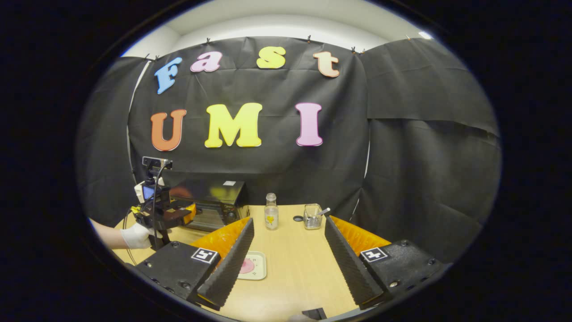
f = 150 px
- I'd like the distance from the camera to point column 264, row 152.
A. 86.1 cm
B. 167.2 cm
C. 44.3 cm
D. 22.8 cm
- A
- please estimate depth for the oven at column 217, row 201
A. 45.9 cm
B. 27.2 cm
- A
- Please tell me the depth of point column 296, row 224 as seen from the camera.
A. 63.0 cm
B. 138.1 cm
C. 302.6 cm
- A
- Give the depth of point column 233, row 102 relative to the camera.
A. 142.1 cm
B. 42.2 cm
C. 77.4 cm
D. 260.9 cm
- C
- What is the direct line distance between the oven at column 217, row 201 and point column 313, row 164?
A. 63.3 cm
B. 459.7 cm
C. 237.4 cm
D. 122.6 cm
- A
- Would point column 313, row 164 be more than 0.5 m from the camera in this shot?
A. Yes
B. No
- A
